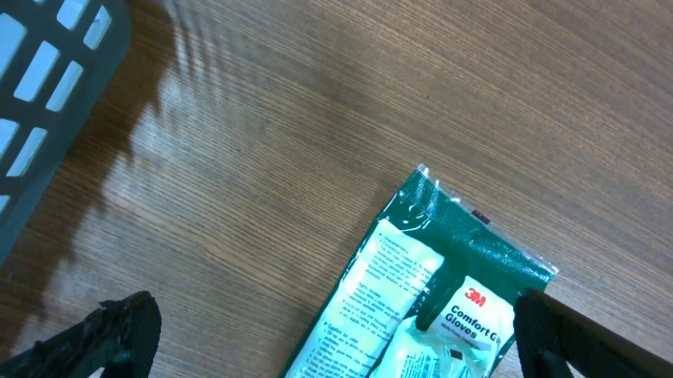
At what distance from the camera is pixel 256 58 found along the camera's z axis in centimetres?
23.4

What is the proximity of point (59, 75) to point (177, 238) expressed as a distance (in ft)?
0.361

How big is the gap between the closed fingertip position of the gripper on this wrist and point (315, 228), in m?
0.142

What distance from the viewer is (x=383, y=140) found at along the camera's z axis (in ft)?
0.807

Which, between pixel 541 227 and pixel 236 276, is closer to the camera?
pixel 236 276

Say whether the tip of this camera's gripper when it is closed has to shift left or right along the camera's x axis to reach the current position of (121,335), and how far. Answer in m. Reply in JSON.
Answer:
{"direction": "left", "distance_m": 0.048}

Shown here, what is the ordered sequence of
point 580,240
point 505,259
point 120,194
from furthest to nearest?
point 580,240 → point 505,259 → point 120,194

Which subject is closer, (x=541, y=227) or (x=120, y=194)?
(x=120, y=194)

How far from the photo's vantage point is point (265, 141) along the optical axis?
0.233 metres

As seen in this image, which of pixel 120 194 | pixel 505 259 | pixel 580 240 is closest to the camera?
pixel 120 194

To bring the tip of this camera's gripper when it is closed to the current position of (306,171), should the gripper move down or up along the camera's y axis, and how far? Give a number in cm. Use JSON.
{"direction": "up", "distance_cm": 4.7}

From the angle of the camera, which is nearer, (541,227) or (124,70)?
(124,70)

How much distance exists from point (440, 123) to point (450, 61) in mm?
48

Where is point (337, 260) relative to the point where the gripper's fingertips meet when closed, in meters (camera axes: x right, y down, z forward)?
(0.000, 0.016, 0.143)

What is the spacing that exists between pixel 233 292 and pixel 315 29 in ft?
0.625

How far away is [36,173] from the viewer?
185 mm

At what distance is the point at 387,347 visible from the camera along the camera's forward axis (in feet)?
0.750

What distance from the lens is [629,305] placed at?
0.273 metres

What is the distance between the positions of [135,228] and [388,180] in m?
0.172

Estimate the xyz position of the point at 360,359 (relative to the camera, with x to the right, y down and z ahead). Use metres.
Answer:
(0.014, 0.112, 0.225)

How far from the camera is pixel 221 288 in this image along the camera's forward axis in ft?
0.740

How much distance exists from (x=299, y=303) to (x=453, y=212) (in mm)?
126

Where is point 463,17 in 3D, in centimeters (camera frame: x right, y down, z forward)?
(9.5, -13.2, 25.9)

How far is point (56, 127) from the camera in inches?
6.95

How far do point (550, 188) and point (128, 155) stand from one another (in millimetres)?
306

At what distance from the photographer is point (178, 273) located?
222mm

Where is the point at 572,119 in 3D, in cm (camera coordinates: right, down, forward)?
(18.7, -5.7, 27.1)
